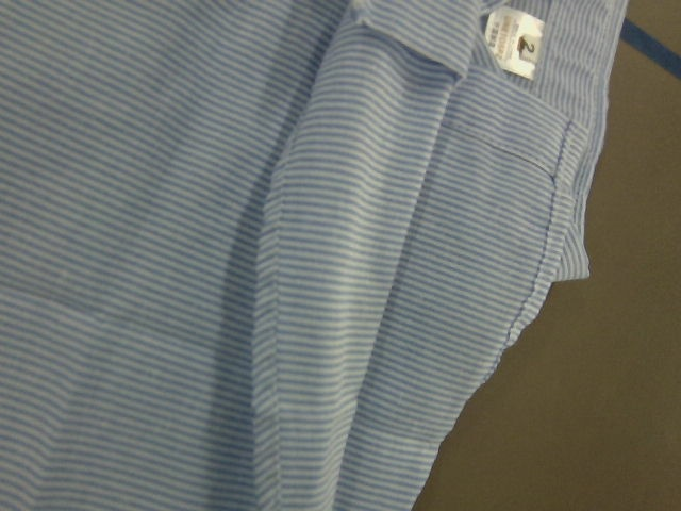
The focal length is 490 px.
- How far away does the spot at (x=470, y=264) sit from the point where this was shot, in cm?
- 17.1 cm
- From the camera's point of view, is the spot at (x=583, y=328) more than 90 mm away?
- Yes
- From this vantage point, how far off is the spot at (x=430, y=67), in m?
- 0.165 m
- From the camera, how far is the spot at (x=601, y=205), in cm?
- 20.6 cm
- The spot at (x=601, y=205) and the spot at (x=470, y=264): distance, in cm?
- 7.7 cm
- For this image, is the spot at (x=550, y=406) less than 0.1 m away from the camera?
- No
